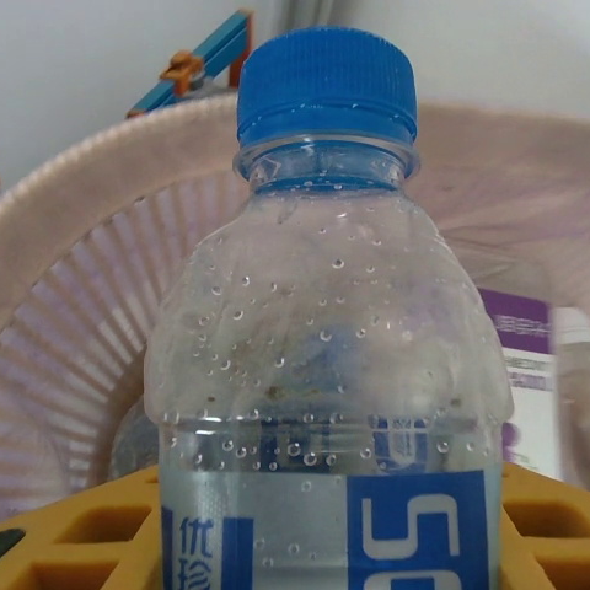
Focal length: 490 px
Q: Work out where to send the fingers, relative to themselves, to reach the bin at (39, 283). (Unit: mm) Tell me briefly.
A: Move 63 millimeters left, 28 millimeters up and 27 millimeters forward.
Q: Tell me the up/down offset of the bottle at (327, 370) relative to the end effector's line of sight in the wrist image. (Unit: mm) Tell me briefly.
A: Estimate: 39 millimeters up.
